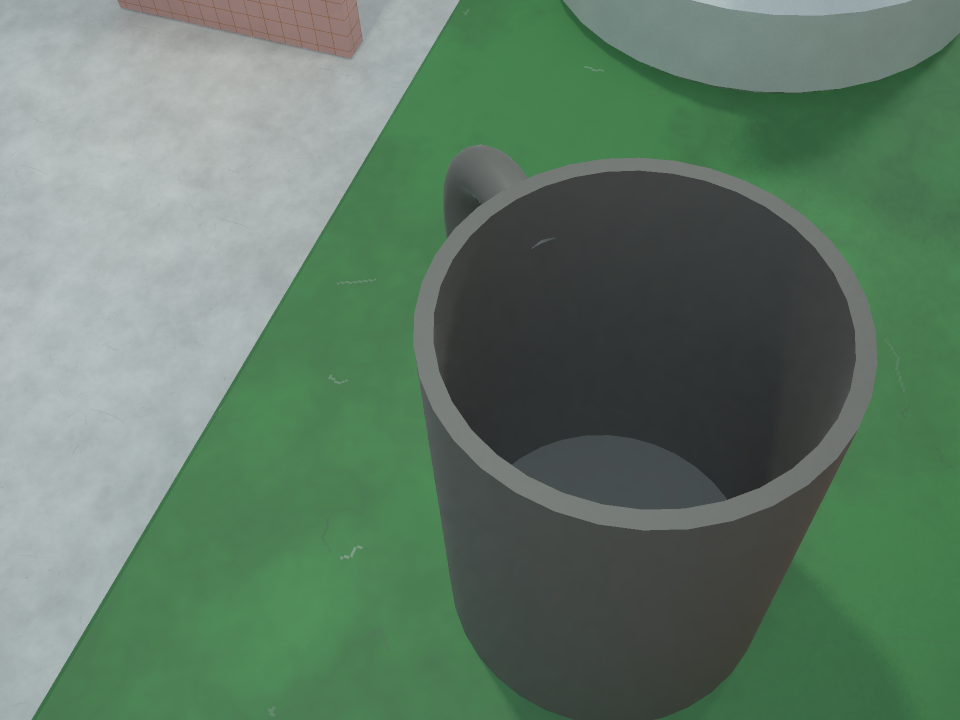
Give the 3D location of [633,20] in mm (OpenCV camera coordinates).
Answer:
(45, -100, 310)

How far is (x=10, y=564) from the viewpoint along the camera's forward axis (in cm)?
118.3

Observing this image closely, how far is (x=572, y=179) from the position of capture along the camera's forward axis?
6.87 inches

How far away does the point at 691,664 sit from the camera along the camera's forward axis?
0.617 ft

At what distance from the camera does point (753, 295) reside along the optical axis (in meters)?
0.185

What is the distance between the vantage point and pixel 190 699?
0.218 metres

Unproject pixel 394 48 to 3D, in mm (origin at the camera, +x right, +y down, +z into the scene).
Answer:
(-135, -491, 1660)

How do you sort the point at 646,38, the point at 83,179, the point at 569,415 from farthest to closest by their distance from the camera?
the point at 83,179, the point at 646,38, the point at 569,415

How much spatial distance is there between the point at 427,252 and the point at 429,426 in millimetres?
130

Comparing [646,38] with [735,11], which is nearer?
[735,11]

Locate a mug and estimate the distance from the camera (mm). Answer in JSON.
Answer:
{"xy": [635, 402], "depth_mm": 232}

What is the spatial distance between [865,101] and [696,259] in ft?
0.510

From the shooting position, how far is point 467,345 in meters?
0.188

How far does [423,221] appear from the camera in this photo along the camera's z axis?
291 mm

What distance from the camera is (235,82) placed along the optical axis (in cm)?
162.9

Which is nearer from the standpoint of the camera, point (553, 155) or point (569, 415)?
point (569, 415)

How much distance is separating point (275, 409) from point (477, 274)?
0.099 metres

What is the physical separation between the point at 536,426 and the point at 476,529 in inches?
2.90
